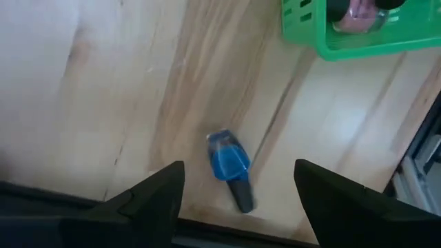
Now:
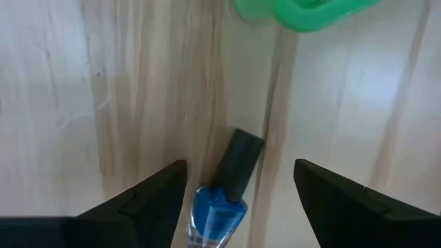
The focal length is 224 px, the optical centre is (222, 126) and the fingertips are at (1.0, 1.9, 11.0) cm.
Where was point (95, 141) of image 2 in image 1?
[164, 87]
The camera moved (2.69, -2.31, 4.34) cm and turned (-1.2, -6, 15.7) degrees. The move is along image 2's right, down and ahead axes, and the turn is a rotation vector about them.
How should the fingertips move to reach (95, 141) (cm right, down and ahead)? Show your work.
Same point in image 1: (164, 87)
Lens distortion: small
With the camera's turn undone = (164, 87) rotated by (1.2, 6, -15.7) degrees = (179, 97)
Parallax in x = 179 − 95 = 84 px
Pixels from centre = 179 − 222 = -43 px
Depth = (focal length × move right − pixels from centre × move ahead) ÷ parallax = (224 × 2.69 − (-43) × 4.34) ÷ 84 = (602.56 − (-186.62)) ÷ 84 = 789.18 ÷ 84 = 9.4 cm
Right of the camera = (x − centre x) × depth ÷ focal length = (95 − 222) × 9.4 ÷ 224 = -5.3 cm
Down from the camera = (y − centre y) × depth ÷ focal length = (141 − 126) × 9.4 ÷ 224 = 0.6 cm
Offset = (right, down, depth) − fingertips = (-5.3, 0.6, 9.4) − (1.0, 1.9, 11.0) = (-6.3, -1.3, -1.6) cm
If I closed now, would that point be between the fingertips? no
